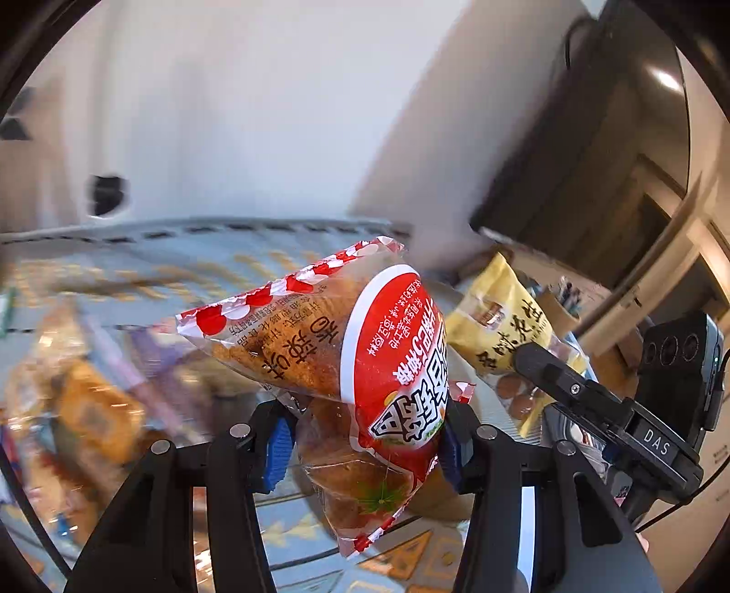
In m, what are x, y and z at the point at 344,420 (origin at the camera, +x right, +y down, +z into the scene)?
(-0.005, 0.034, 0.077)

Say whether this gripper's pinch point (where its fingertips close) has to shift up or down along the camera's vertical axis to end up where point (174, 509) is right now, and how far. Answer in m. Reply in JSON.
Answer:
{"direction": "down", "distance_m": 0.019}

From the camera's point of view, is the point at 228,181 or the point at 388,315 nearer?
the point at 388,315

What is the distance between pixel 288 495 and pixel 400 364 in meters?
0.203

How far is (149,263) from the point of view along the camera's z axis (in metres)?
0.197

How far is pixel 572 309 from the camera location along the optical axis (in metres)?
0.416

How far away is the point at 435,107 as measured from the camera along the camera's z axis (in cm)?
25.2

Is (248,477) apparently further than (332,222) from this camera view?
No

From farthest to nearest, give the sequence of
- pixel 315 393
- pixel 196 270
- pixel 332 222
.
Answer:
1. pixel 332 222
2. pixel 196 270
3. pixel 315 393

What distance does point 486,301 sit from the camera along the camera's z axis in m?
0.166

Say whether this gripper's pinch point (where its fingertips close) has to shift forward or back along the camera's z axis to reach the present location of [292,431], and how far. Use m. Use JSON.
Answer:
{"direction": "back", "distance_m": 0.040}

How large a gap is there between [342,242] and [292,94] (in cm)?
17.4

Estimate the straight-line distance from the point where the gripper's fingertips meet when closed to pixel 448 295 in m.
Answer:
0.260

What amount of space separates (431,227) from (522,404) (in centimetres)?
31.6

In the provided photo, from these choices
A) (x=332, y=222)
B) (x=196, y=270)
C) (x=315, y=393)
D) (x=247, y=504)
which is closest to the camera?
(x=247, y=504)

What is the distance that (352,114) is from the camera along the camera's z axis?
0.790 feet

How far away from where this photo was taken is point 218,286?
26.8 cm

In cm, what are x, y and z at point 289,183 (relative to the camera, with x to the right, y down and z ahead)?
(-8.0, -13.6, 28.6)

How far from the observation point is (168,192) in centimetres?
23.4

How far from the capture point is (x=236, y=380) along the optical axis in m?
0.205

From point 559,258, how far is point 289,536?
505 mm

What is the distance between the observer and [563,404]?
115mm

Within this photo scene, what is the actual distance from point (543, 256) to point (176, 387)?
0.463 meters

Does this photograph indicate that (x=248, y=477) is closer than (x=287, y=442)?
Yes

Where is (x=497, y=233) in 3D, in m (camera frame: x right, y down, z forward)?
(0.155, -0.082, 0.288)

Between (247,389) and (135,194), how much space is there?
24.7cm

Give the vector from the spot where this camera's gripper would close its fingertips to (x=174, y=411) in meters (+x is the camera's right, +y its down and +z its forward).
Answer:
(-0.141, 0.045, 0.036)
